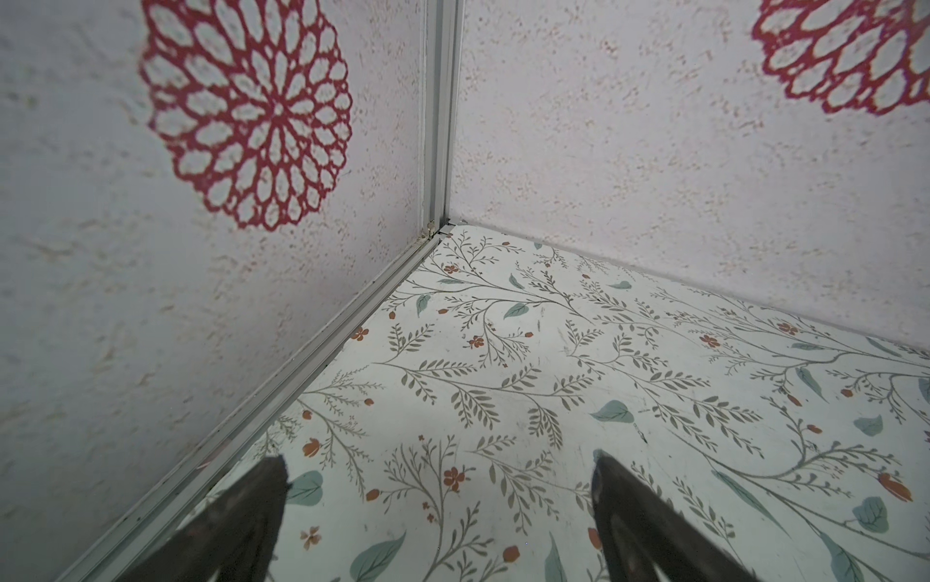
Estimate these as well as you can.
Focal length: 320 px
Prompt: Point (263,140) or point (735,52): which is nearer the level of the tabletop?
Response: Point (263,140).

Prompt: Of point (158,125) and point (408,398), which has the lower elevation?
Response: Point (408,398).

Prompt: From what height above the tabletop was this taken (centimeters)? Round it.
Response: 22 centimeters.

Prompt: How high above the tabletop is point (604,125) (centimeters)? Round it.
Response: 13 centimeters.

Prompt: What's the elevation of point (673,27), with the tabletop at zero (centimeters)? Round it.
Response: 21 centimeters.

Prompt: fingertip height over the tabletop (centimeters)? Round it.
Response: 12 centimeters.

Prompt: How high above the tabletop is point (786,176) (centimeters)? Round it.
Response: 11 centimeters.

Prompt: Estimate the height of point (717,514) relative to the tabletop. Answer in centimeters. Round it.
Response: 0 centimeters.

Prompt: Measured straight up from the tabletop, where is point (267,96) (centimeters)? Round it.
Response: 17 centimeters.

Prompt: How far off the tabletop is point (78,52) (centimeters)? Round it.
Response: 20 centimeters.

